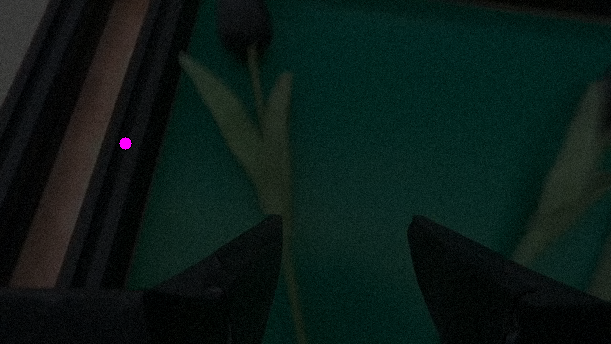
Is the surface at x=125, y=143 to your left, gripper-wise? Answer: Yes
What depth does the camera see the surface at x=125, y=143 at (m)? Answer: 0.17 m
